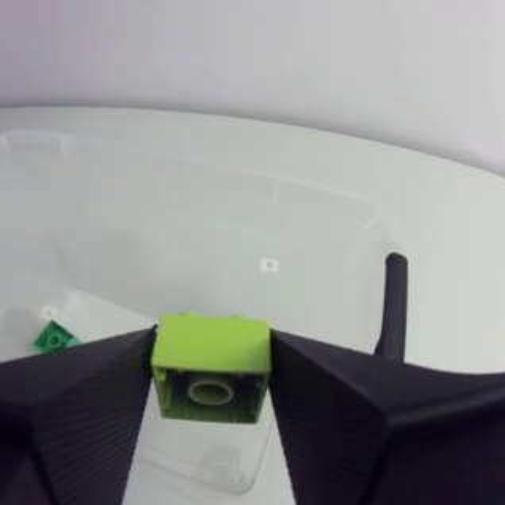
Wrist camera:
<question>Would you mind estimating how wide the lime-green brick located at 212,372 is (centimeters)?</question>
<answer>3.9 cm, roughly.</answer>
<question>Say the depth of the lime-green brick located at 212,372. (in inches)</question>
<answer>It's 4.5 in away.</answer>
